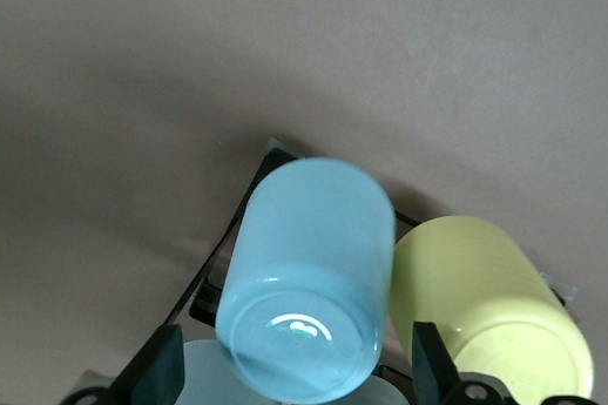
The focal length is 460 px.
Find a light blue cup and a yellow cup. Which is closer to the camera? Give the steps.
Light blue cup: at (302, 314), depth ≈ 15.4 cm
Yellow cup: at (463, 277), depth ≈ 18.5 cm
Comparison: 15.4 < 18.5
Answer: light blue cup
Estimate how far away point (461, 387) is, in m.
0.111
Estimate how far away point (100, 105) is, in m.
0.294
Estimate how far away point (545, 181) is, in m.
0.303
